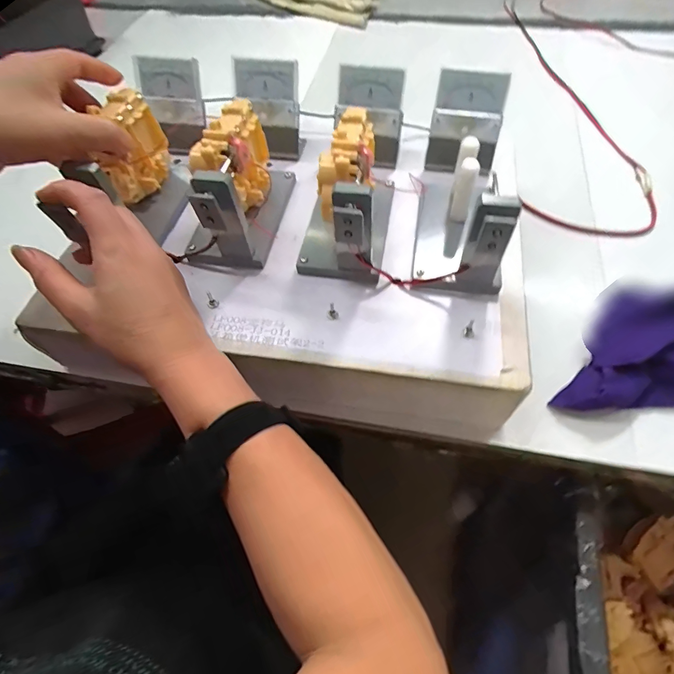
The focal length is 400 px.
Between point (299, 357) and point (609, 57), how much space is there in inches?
28.35

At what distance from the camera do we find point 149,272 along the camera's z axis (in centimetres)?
25.3

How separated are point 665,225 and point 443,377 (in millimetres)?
366

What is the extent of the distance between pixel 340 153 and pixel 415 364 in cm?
15.7

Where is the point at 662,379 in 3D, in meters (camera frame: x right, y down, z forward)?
(0.269, 0.036, 0.319)

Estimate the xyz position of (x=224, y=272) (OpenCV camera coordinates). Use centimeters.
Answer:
(-9.3, -5.4, 33.9)

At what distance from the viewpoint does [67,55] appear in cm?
29.8

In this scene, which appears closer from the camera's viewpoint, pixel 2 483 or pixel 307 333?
pixel 307 333

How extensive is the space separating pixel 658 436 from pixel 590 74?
1.868 ft

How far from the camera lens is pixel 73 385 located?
1.274 ft

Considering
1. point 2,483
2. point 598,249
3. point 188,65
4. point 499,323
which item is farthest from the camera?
point 2,483

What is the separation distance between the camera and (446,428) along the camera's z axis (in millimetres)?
323

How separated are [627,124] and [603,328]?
37.4 cm

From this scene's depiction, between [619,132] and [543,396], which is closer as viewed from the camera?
[543,396]

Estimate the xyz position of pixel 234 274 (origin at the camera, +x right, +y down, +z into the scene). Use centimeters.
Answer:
(-8.5, -5.2, 33.8)

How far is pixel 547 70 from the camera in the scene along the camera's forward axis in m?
0.616

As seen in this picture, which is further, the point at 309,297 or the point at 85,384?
the point at 85,384

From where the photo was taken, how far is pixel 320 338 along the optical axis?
11.82 inches

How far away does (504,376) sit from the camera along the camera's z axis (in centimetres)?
27.5

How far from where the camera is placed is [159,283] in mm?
254

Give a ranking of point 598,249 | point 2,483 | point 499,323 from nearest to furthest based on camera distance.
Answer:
point 499,323 → point 598,249 → point 2,483

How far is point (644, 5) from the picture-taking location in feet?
2.449

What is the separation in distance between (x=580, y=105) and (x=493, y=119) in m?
0.304
